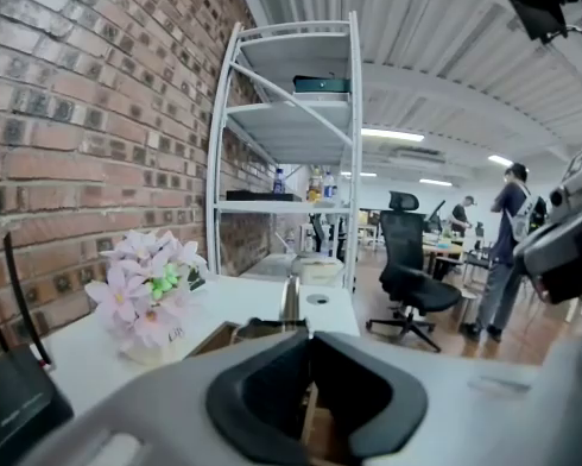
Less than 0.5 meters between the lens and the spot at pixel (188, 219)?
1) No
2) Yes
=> 1
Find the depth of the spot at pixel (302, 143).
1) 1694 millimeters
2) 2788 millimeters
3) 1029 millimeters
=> 3
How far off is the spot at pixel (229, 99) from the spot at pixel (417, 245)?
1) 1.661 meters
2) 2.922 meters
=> 1
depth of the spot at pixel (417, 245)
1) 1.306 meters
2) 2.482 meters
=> 1
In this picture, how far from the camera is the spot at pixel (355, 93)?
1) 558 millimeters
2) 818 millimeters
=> 1
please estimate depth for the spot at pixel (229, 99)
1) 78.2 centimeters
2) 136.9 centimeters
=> 1
